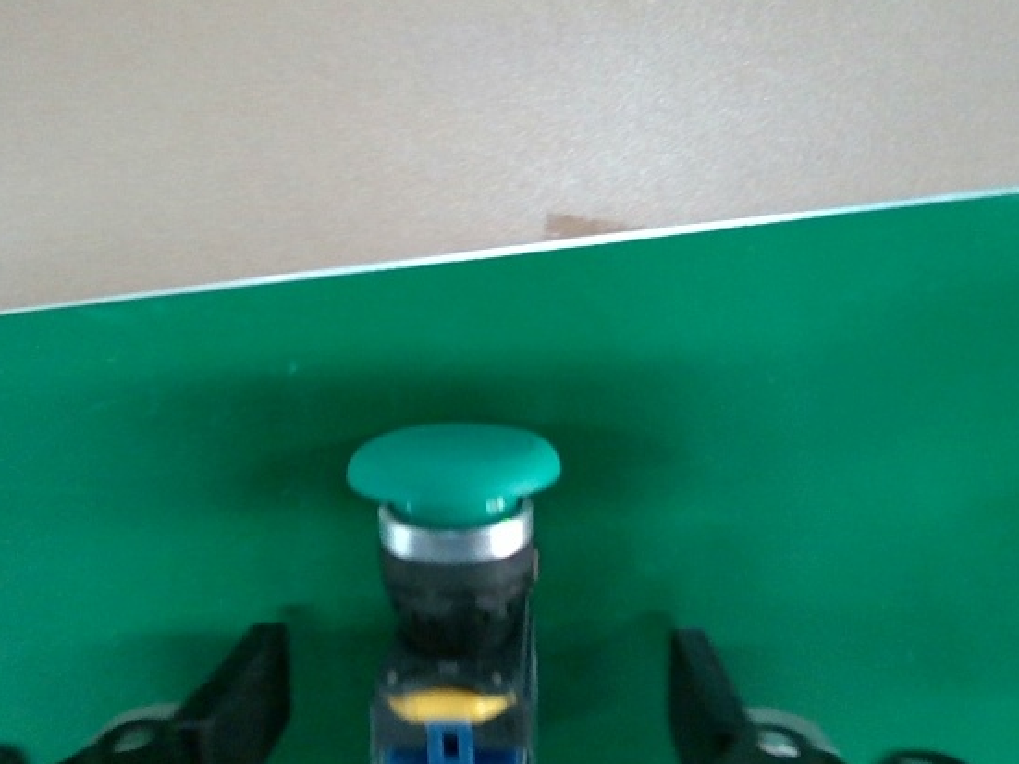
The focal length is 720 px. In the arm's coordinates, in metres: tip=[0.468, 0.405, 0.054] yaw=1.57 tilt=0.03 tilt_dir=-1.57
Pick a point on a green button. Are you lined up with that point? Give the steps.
Green button: pixel (455, 481)
Where the gripper would land: (484, 652)
Offset right in the picture ~ -0.002 m
Offset up in the picture ~ 0.047 m
Picture right, in the arm's axes = (cos(yaw), sin(yaw)) = (cos(1.57), sin(1.57)) = (0.001, 1.000)
Picture up, in the arm's axes = (-sin(yaw), cos(yaw)) = (-1.000, 0.001)
Move = offset right * picture right + offset up * picture up = -0.002 * (0.001, 1.000) + 0.047 * (-1.000, 0.001) = (-0.047, -0.002) m
Target = tip + move = (0.468, 0.405) + (-0.047, -0.002) = (0.421, 0.403) m
Distance to move = sqrt((-0.047)**2 + (-0.002)**2) = 0.047 m
Lined up (within 0.02 m)? 0.047 >= 0.02, so no
